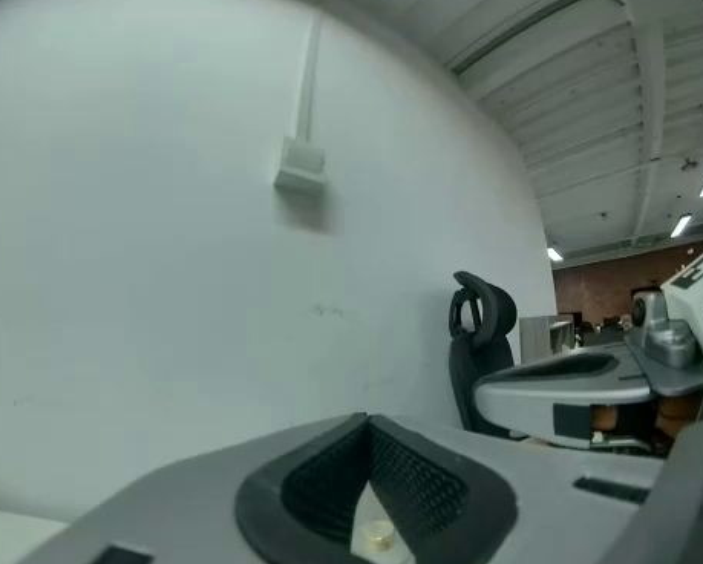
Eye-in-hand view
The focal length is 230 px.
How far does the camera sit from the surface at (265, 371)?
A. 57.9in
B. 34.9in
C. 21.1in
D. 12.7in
D. 12.7in
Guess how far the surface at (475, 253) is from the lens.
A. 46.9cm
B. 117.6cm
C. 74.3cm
C. 74.3cm
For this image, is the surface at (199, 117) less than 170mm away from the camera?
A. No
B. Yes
A. No
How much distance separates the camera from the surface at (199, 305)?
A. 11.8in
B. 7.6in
A. 11.8in
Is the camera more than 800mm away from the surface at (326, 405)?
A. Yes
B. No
B. No
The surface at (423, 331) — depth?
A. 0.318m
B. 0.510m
B. 0.510m
